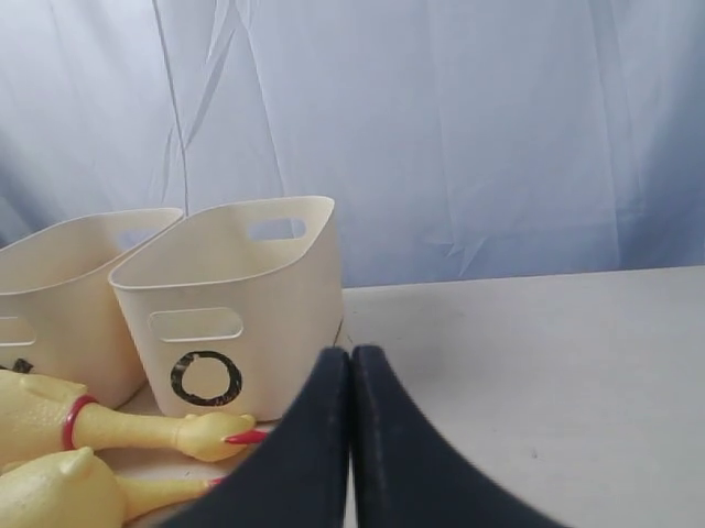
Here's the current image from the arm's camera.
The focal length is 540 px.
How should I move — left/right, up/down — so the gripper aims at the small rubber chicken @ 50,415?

23.8 centimeters left, then 21.4 centimeters down

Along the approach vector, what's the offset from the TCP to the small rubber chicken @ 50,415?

26.6 centimeters

